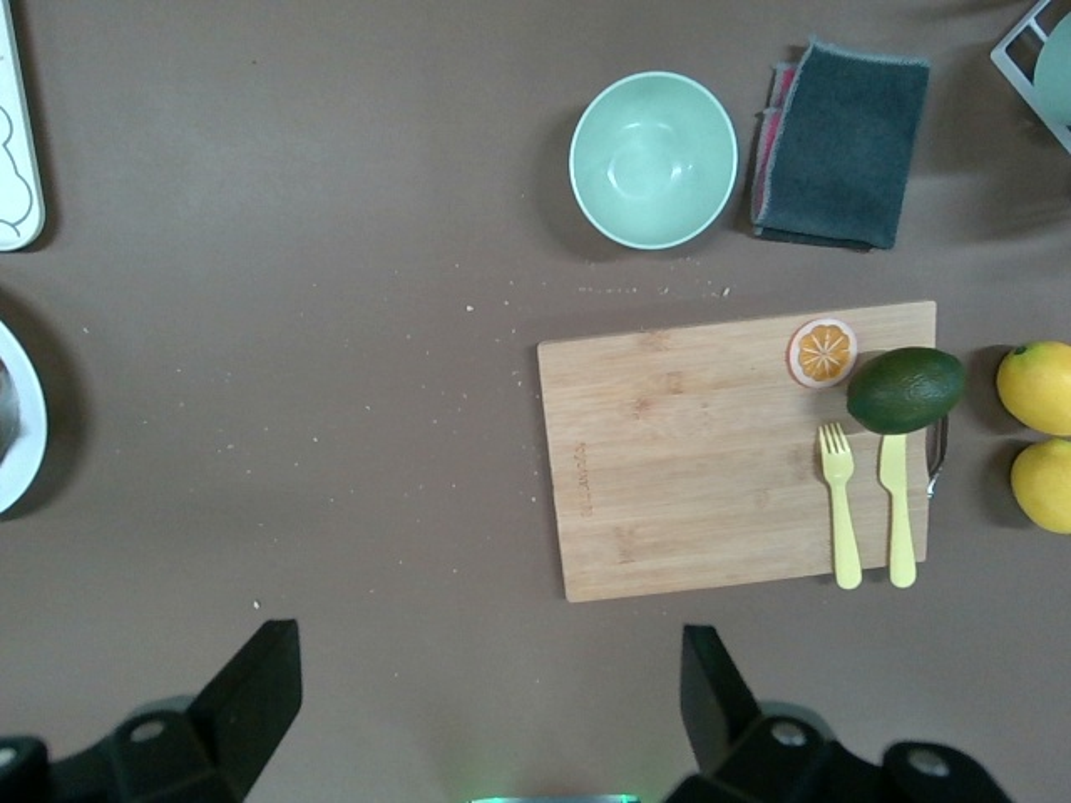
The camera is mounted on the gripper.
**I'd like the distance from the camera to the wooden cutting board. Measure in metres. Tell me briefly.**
Maybe 0.546 metres.

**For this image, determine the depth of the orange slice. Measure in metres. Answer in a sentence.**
The depth is 0.528 metres.

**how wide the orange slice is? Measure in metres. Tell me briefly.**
0.057 metres, roughly.

